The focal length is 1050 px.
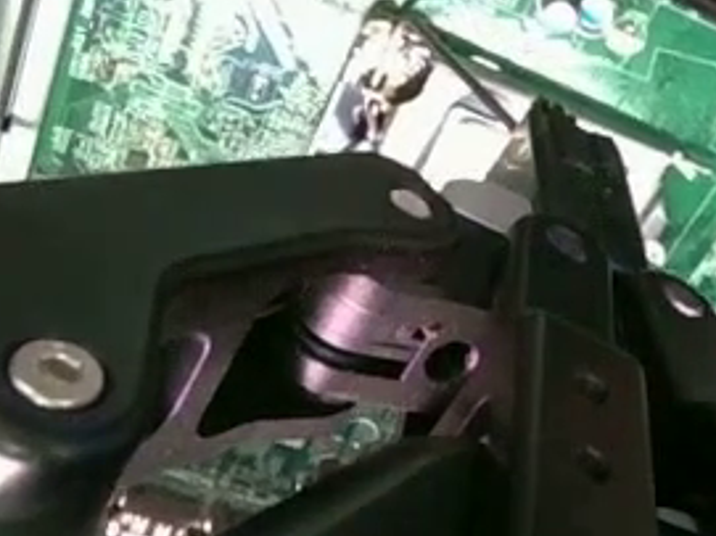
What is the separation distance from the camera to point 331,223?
10.6cm

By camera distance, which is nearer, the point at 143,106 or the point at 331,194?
the point at 331,194

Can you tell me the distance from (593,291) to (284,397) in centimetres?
3.5

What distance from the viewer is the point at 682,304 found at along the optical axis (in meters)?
0.12

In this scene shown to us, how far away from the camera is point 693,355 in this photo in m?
0.11

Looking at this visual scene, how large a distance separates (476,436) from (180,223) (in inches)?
1.30

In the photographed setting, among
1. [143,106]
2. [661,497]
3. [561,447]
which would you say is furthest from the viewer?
[143,106]

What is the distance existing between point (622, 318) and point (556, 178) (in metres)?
0.03

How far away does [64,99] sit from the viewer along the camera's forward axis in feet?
0.69

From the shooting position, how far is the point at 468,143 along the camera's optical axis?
20.0 centimetres

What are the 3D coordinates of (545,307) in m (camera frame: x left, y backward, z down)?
(-0.019, -0.106, 0.004)

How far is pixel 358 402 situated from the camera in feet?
0.38

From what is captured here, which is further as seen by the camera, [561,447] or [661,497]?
[661,497]

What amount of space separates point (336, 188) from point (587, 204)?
0.138 ft

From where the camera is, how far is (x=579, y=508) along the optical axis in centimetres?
7.7

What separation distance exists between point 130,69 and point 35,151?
0.03 m

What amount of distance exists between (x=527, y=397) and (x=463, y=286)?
0.03 meters

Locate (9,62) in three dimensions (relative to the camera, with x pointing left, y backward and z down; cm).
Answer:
(6.7, -21.2, -4.0)

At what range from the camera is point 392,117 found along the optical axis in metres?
0.20

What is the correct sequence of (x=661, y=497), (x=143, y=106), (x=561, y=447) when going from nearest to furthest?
1. (x=561, y=447)
2. (x=661, y=497)
3. (x=143, y=106)

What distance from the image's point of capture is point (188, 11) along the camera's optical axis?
19.6 centimetres

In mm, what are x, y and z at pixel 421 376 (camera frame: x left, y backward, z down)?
(-7, -117, 12)
